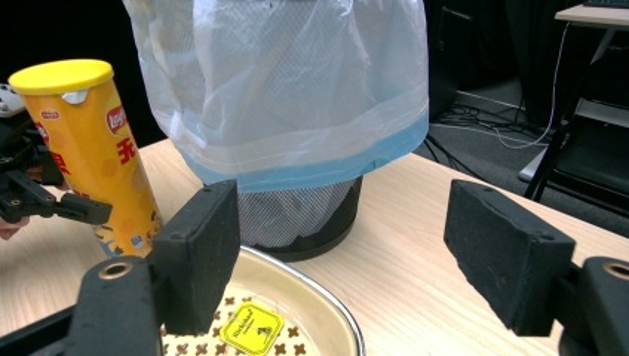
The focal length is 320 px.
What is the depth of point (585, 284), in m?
0.060
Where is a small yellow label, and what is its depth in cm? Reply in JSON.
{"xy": [249, 331], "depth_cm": 19.1}
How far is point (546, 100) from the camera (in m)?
1.839
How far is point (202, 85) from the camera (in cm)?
23.8
